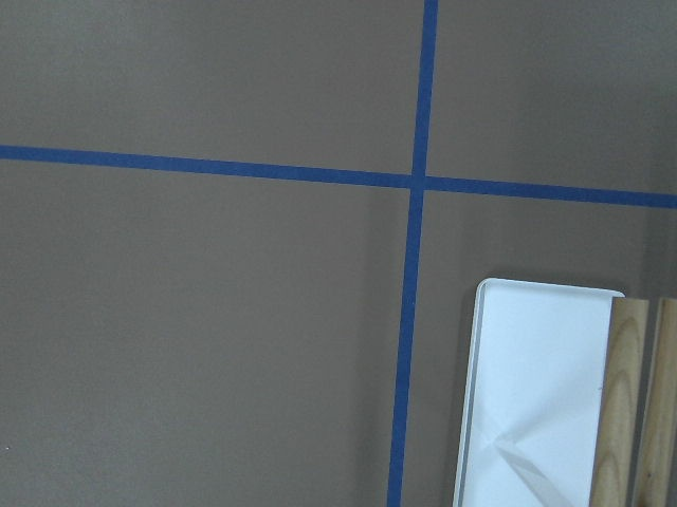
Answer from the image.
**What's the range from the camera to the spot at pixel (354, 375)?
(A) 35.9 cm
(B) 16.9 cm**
(A)

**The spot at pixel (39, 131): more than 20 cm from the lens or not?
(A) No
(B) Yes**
(B)

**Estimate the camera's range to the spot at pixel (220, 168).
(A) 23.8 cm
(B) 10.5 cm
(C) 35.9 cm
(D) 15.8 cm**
(C)

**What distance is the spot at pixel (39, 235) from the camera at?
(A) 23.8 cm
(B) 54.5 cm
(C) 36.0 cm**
(C)

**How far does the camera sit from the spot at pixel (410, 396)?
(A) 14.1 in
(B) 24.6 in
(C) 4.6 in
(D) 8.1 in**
(A)

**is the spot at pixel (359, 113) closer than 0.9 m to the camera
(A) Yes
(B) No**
(A)

